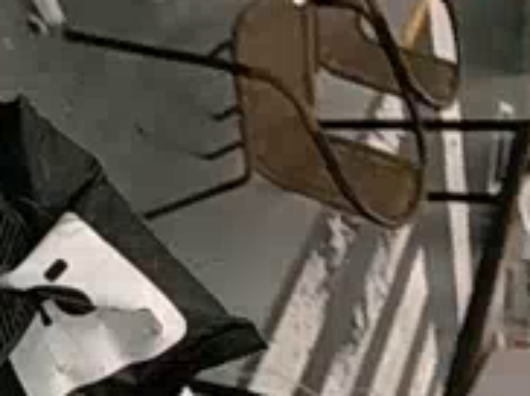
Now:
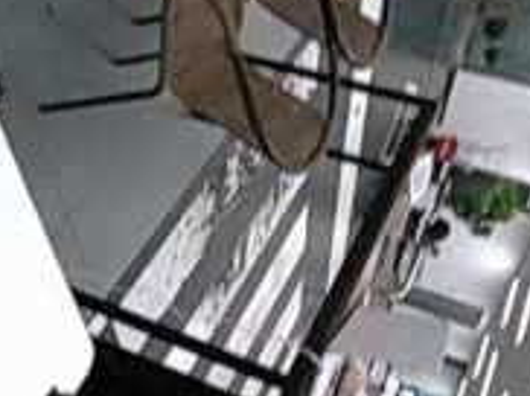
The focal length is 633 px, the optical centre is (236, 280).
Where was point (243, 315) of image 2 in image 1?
[375, 378]
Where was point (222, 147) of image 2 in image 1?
[321, 214]
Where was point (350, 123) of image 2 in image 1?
[448, 161]
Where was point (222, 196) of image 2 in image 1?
[332, 258]
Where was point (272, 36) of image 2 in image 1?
[348, 98]
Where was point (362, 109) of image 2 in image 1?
[457, 144]
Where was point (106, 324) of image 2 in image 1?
out of view
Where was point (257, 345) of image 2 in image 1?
out of view
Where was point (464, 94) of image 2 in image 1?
out of view
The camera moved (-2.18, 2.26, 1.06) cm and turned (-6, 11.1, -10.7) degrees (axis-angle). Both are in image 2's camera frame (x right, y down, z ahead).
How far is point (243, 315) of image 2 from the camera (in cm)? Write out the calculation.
Match in image 1: (375, 378)
Lens distortion: small
Corrected for the turn = (375, 378) rotated by (6, -11.1, 10.7) degrees = (236, 322)
Disparity in x = 236 − 243 = -7 px, too small to triangulate
Depth by eye ≈ 422.4 cm
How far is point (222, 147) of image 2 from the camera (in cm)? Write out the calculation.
Match in image 1: (321, 214)
Lens distortion: small
Corrected for the turn = (321, 214) rotated by (6, -11.1, 10.7) degrees = (216, 153)
Disparity in x = 216 − 222 = -6 px, too small to triangulate
Depth by eye ≈ 299.9 cm
